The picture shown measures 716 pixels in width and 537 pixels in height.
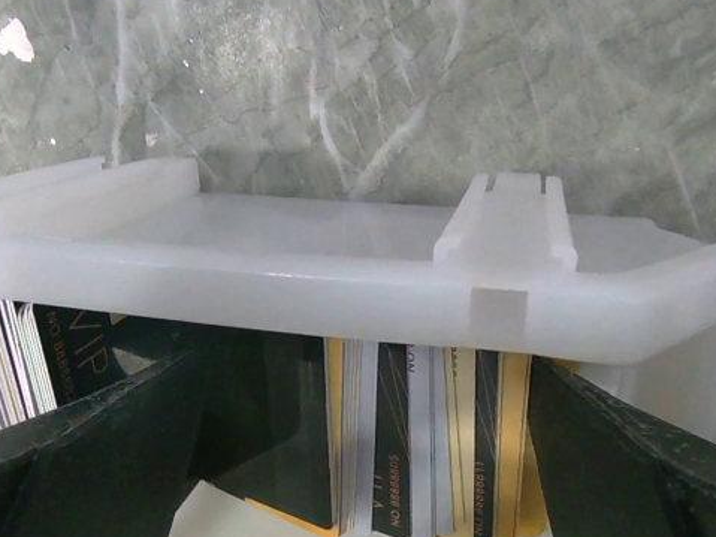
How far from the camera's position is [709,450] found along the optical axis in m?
0.09

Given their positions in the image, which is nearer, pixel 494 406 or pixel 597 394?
pixel 597 394

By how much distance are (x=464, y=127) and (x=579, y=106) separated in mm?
27

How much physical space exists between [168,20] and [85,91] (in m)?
0.03

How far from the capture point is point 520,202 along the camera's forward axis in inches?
4.32

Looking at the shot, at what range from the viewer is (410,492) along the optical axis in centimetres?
16.0

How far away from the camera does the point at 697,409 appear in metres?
0.12

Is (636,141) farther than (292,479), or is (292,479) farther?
(292,479)

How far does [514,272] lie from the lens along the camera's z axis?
0.07 meters

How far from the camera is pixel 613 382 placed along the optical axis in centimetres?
13.6

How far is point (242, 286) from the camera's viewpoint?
8.0cm

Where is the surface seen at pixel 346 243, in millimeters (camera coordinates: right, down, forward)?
(-2, -5, 117)

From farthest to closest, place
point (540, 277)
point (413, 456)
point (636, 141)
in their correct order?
point (413, 456), point (636, 141), point (540, 277)

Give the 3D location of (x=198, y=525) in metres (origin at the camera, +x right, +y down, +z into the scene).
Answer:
(-0.048, 0.078, 0.174)

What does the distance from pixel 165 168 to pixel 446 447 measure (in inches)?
4.03

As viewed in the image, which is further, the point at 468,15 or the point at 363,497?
the point at 363,497

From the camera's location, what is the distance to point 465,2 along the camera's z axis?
13.4 cm

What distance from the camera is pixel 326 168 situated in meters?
0.15

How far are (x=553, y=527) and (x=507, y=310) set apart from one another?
76mm

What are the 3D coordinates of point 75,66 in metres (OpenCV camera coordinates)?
(-0.077, -0.055, 0.166)

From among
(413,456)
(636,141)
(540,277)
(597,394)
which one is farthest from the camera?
(413,456)

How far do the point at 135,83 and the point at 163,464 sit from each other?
10.1 centimetres
